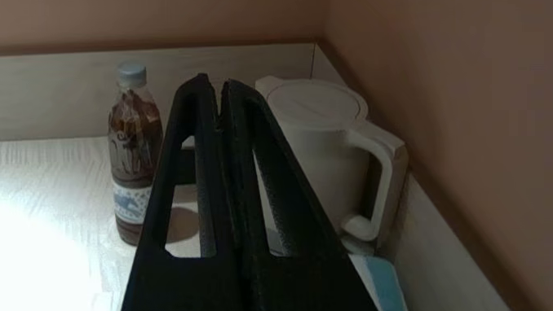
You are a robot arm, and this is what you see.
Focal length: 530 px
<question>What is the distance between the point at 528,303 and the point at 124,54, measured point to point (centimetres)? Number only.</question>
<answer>57.7</answer>
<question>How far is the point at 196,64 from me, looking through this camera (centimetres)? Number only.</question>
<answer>78.3</answer>
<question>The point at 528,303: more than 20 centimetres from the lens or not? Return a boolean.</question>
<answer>true</answer>
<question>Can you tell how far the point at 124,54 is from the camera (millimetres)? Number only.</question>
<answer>751</answer>
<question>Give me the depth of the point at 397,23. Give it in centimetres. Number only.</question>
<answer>58.6</answer>
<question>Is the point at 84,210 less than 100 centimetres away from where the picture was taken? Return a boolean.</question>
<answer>true</answer>
